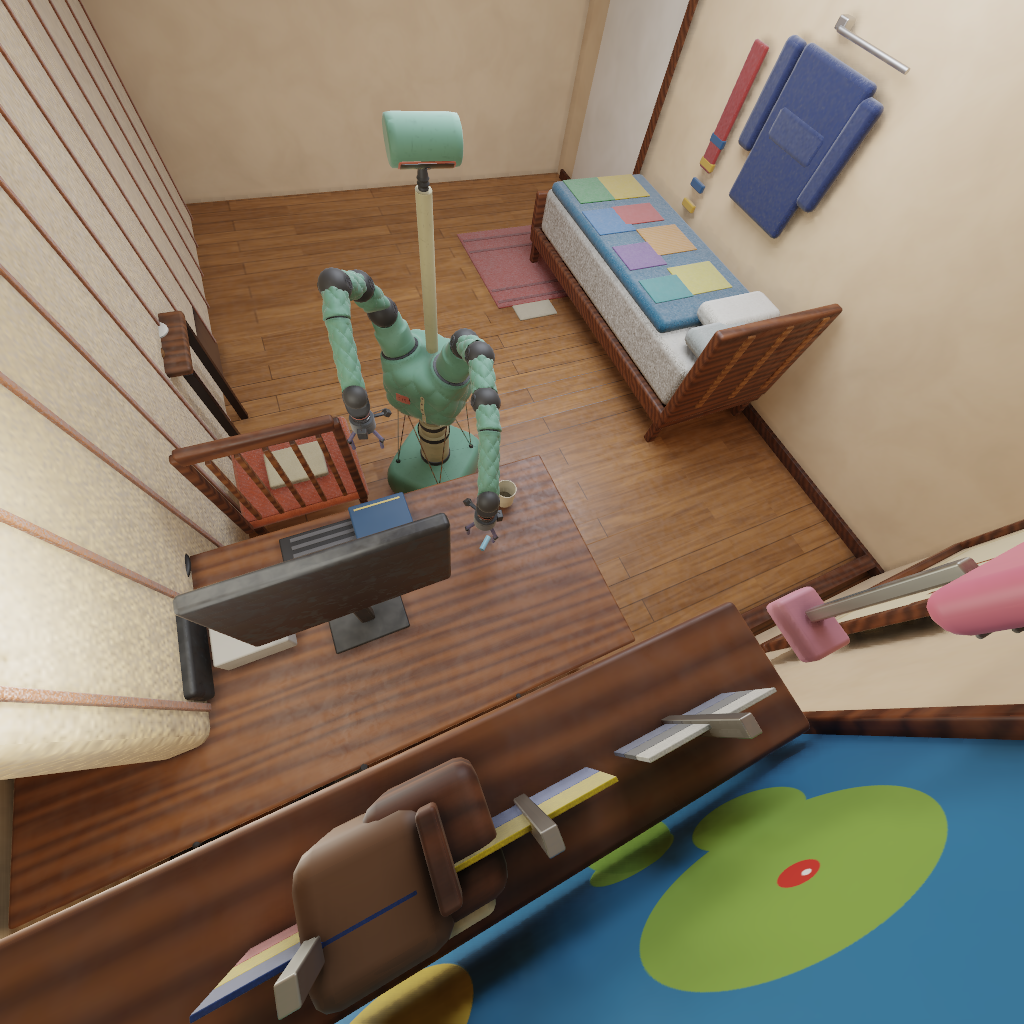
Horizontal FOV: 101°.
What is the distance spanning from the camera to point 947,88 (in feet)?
6.010

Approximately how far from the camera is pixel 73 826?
117.3cm

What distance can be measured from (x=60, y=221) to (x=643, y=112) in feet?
12.362

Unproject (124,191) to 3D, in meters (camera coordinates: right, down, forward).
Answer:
(-1.915, -1.584, 2.085)

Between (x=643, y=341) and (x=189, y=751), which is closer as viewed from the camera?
(x=189, y=751)

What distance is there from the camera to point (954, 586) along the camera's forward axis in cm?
41.1

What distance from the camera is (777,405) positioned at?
300.1cm

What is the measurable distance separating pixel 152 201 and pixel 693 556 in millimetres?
3880

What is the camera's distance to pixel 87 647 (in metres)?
0.941

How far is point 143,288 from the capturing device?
1924 mm

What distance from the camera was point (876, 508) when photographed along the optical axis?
8.547 ft

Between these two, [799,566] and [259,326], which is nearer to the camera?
[799,566]

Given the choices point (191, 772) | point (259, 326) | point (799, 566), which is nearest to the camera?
point (191, 772)

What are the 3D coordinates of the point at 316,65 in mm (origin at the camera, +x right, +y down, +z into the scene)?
(-1460, -3334, 3149)

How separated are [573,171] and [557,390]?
274.5 centimetres

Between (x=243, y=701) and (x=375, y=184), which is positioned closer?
(x=243, y=701)

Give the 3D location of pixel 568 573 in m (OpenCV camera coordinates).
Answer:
(0.227, 0.247, 1.692)

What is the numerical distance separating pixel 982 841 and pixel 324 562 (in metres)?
1.032

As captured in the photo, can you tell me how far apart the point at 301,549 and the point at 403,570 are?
0.623m

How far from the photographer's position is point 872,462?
2.548 metres

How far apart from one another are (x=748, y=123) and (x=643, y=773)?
355.7 cm

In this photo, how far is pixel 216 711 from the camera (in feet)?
4.379

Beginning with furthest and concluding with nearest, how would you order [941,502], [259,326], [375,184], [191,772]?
[375,184] → [259,326] → [941,502] → [191,772]
